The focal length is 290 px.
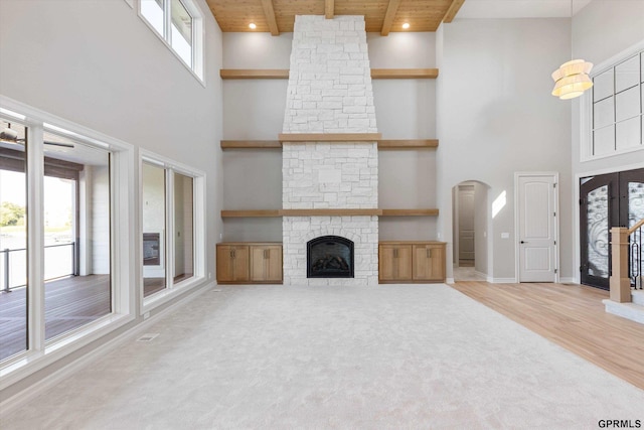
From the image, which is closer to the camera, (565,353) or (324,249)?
(565,353)

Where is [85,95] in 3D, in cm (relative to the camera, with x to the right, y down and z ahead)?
(-232, -117, 286)

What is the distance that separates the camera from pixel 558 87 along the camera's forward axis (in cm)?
463

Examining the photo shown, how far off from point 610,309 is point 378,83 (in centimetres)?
609

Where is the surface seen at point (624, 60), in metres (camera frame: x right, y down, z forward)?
(5.73, -2.92, 5.55)

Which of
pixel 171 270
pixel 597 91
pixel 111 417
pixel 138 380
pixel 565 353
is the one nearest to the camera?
pixel 111 417

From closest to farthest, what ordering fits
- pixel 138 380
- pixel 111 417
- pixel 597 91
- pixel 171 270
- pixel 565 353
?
pixel 111 417 → pixel 138 380 → pixel 565 353 → pixel 171 270 → pixel 597 91

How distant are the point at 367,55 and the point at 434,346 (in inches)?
246

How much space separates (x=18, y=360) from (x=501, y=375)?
4.05 meters

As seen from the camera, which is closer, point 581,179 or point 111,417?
point 111,417

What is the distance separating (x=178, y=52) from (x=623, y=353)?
723cm

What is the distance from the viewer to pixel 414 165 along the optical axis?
23.2ft

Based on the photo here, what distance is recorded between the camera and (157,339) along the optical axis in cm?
348

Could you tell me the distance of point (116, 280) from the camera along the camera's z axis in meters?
3.55

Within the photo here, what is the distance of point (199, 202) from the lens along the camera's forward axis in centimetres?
594

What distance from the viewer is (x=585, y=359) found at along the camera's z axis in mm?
2936

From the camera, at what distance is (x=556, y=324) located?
3926mm

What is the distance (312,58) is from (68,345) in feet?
21.5

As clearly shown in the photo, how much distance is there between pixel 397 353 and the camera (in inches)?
121

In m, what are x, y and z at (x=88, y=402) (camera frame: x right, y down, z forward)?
(-1.83, 1.46, 2.29)

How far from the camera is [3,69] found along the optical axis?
2.10 meters

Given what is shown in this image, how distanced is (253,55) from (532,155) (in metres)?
6.92

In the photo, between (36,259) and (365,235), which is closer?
(36,259)
